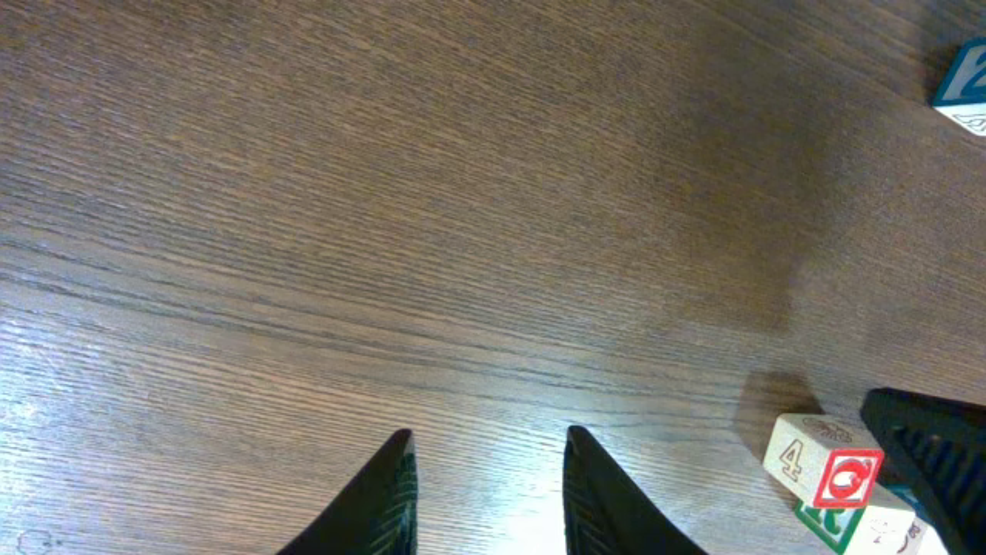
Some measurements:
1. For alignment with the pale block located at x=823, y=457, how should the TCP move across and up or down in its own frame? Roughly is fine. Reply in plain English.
It's 14 cm right and 9 cm down in the gripper's frame.
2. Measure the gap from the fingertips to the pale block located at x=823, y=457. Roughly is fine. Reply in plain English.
It's 19 cm.
